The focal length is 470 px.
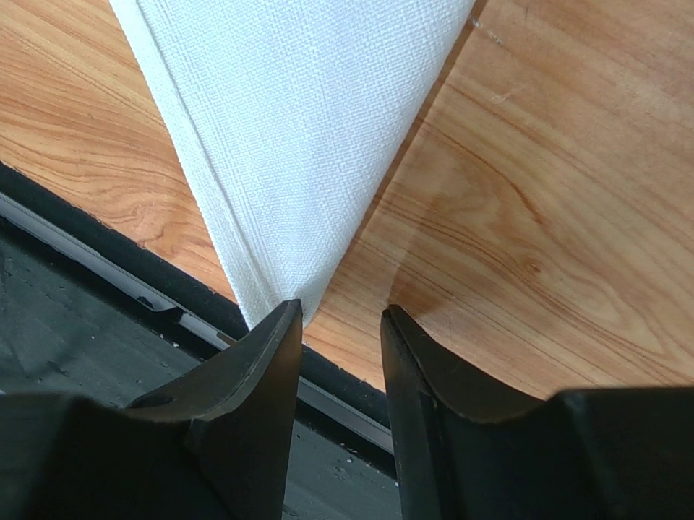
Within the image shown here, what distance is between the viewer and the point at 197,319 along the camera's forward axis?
0.676ft

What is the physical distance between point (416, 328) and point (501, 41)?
6.9 centimetres

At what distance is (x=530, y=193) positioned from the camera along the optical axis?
0.386 feet

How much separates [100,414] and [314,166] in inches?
4.04

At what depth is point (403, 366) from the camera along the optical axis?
0.094 m

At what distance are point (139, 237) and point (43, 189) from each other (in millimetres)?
56

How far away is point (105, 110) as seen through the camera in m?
0.148

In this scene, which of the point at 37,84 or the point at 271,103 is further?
the point at 37,84

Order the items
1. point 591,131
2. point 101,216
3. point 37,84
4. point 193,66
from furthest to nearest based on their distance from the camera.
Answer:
point 101,216
point 37,84
point 193,66
point 591,131

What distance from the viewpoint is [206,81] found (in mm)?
129

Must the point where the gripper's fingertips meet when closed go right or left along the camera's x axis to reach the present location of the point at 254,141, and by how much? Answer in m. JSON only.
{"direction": "left", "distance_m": 0.025}

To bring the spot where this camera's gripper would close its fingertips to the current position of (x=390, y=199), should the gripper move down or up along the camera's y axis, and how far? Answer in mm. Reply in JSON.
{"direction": "up", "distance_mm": 34}

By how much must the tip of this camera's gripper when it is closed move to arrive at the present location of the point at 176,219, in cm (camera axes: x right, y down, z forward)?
(-5.8, -3.1, 1.3)

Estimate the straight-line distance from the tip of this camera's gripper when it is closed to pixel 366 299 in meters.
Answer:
0.009

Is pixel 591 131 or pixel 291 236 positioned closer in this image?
pixel 591 131

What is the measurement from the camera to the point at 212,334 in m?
0.206

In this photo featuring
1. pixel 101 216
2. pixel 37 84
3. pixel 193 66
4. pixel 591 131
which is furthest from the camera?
pixel 101 216

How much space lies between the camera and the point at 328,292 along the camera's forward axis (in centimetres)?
15.6

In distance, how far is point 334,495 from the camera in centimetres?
21.3

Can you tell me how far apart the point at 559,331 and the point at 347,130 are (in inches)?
3.28

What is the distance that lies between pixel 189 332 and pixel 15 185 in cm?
9.5

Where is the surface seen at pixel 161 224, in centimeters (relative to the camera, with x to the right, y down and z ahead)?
(-6.6, -1.3, 16.5)

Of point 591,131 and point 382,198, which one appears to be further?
point 382,198

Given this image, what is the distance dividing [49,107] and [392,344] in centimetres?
13.9

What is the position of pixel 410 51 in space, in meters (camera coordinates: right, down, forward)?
(0.015, -0.048, 0.107)

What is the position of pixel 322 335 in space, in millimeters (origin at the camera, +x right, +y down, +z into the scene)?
(-9, 27, 167)

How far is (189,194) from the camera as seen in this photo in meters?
0.155
